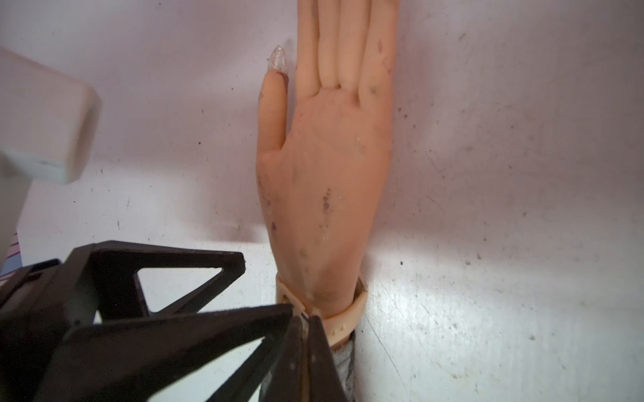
From the fingertips, the distance to the watch at (348, 317) comes to 3.4 cm.
